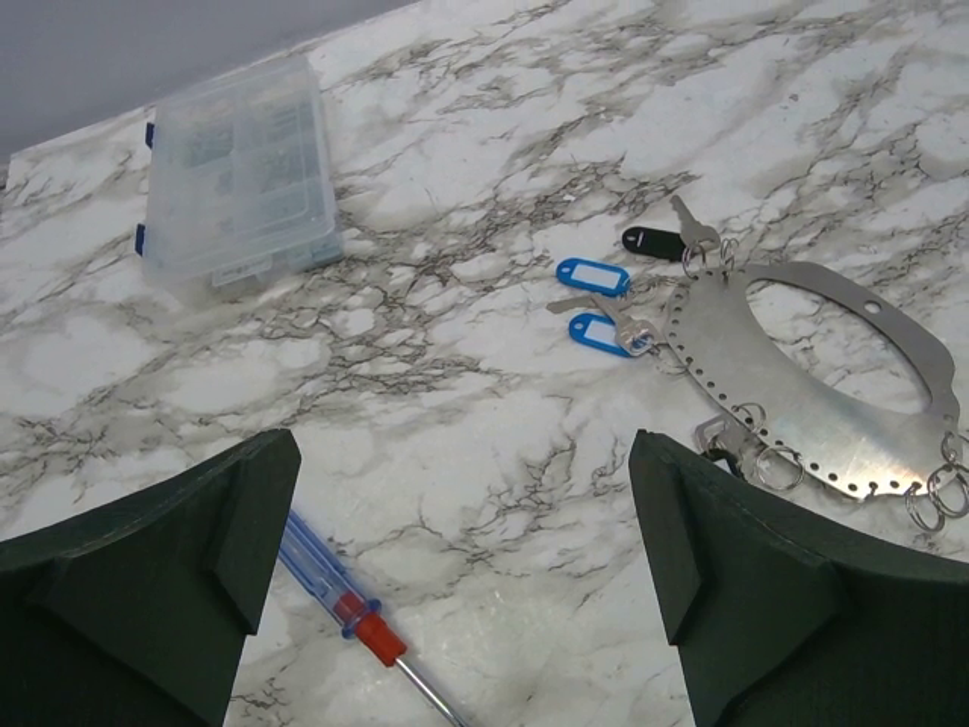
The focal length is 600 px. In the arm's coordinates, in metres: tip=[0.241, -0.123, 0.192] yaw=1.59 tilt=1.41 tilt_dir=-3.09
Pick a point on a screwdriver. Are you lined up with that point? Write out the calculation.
Screwdriver: at (314, 567)
Spot straight below the gripper: (538, 584)
Offset right in the picture: about -0.116 m
Offset up in the picture: about 0.008 m
Picture right, in the arm's axes = (cos(yaw), sin(yaw)) = (cos(1.59), sin(1.59)) = (-0.019, 1.000)
Picture up, in the arm's axes = (-sin(yaw), cos(yaw)) = (-1.000, -0.019)
Move = offset right * picture right + offset up * picture up = -0.116 * (-0.019, 1.000) + 0.008 * (-1.000, -0.019) = (-0.006, -0.116) m
New position = tip + move = (0.241, -0.123) + (-0.006, -0.116) = (0.235, -0.239) m
Distance to move = sqrt((-0.006)^2 + (-0.116)^2) = 0.116 m
Lined up (within 0.02 m)? 0.116 >= 0.02, so no
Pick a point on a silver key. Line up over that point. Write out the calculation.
Silver key: at (694, 234)
Spot straight below the gripper: (538, 584)
Offset right in the picture: about 0.112 m
Offset up in the picture: about 0.216 m
Picture right, in the arm's axes = (cos(yaw), sin(yaw)) = (cos(1.59), sin(1.59)) = (-0.019, 1.000)
Picture up, in the arm's axes = (-sin(yaw), cos(yaw)) = (-1.000, -0.019)
Move = offset right * picture right + offset up * picture up = 0.112 * (-0.019, 1.000) + 0.216 * (-1.000, -0.019) = (-0.218, 0.108) m
New position = tip + move = (0.241, -0.123) + (-0.218, 0.108) = (0.023, -0.015) m
Distance to move = sqrt((-0.218)^2 + 0.108^2) = 0.243 m
Lined up before moving (within 0.02 m)? 0.243 >= 0.02, so no
